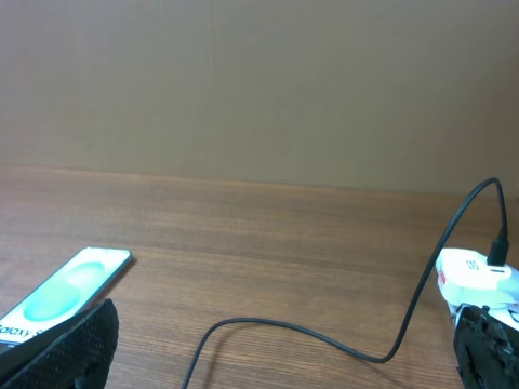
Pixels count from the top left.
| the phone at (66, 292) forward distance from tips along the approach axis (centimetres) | 21.5 |
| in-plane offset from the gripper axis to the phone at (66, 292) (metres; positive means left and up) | [0.233, -0.174] |
